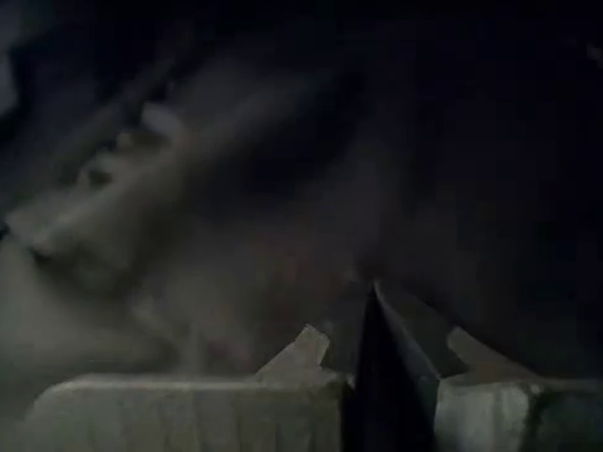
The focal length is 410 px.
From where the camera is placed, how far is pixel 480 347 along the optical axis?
0.066 meters

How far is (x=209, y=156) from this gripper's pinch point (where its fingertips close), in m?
0.070

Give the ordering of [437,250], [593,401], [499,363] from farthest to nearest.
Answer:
[437,250], [499,363], [593,401]

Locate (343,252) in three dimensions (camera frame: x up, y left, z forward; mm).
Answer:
(-8, -12, 117)

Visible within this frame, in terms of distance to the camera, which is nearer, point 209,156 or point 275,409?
point 275,409

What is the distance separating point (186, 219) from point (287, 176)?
34mm

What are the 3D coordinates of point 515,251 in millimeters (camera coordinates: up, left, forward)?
(-7, -60, 109)

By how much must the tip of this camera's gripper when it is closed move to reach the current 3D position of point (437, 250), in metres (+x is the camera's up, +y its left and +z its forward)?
(0.011, -0.020, 0.005)

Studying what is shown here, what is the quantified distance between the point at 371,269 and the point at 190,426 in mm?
85

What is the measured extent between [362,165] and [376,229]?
0.074 feet

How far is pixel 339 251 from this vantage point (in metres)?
0.118

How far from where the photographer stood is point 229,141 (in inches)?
5.38

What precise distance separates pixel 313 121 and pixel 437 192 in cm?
4.8

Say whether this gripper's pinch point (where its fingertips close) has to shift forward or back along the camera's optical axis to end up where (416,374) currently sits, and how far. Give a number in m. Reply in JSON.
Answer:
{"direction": "back", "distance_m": 0.042}

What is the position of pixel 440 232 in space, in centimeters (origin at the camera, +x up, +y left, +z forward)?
(-0.2, -4.0, 11.5)

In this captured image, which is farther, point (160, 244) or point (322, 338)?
point (160, 244)

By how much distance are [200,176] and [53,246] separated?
0.049 metres

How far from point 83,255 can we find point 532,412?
129 mm

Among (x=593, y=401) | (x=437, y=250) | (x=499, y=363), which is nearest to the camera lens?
(x=593, y=401)

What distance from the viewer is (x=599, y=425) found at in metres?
0.033

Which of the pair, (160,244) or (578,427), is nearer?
(578,427)

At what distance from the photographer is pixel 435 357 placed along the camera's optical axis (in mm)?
62

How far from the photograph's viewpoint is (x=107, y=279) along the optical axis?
0.127 m

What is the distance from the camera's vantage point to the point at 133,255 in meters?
0.128

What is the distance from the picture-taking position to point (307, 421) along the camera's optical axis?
34 millimetres

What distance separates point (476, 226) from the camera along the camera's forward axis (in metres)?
0.113
